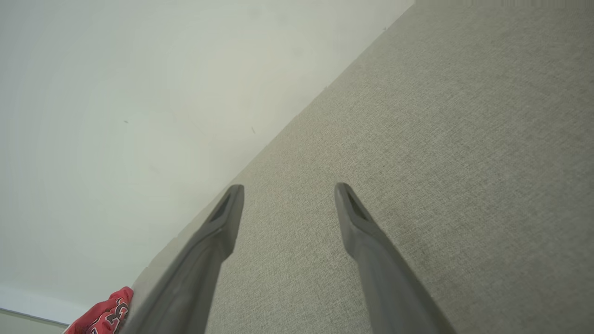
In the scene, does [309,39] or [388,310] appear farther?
[309,39]

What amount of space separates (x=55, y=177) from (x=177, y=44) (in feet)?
1.699

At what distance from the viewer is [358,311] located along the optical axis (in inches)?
6.21

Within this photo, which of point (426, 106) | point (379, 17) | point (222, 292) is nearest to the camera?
point (426, 106)

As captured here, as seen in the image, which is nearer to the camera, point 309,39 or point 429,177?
point 429,177

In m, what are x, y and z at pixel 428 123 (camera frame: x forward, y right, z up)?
(0.193, 0.113, 0.053)

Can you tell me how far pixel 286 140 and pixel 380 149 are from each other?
194 mm

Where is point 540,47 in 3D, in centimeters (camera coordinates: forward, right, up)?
(15.9, 18.4, 10.5)

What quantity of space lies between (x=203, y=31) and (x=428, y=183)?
519mm

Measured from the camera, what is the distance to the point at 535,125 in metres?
0.137

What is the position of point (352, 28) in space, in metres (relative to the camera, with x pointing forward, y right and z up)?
(0.488, 0.119, 0.344)

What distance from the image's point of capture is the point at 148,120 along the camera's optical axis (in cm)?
54.5

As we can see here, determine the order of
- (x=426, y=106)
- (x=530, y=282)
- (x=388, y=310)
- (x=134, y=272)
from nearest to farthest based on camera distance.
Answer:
(x=388, y=310) → (x=530, y=282) → (x=426, y=106) → (x=134, y=272)

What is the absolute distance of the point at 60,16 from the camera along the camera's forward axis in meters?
0.404

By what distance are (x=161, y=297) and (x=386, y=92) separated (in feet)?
0.905

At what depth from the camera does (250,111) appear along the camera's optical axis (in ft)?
1.857

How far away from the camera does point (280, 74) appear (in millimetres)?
525

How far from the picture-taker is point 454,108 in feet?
0.601

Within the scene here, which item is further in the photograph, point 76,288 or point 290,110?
point 76,288

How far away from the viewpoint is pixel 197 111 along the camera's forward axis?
1.795 ft

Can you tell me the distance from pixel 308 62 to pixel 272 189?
360 mm

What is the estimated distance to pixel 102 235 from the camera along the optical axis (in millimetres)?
728

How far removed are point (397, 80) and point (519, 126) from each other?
0.466 ft
